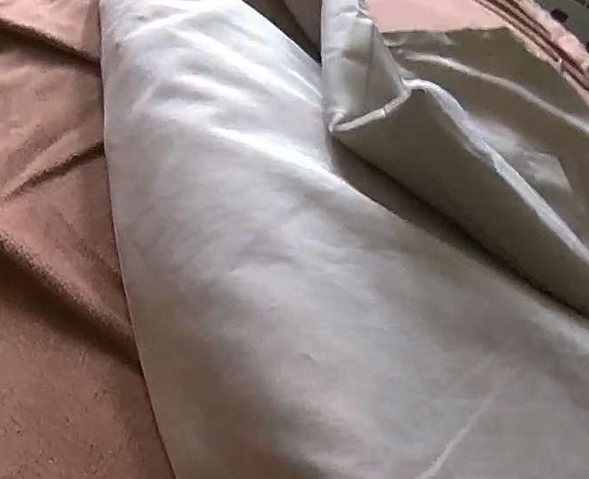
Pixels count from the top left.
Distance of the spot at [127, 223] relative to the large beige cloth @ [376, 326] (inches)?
Somewhere around 3.3 in.
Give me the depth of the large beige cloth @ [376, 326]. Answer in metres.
Close to 0.132 m.
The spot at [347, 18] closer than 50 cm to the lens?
Yes
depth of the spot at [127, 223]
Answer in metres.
It's about 0.163 m away.
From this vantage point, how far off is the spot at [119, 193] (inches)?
The camera is 6.7 in from the spot at [119, 193].
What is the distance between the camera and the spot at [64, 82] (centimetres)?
Maybe 23.4 cm.
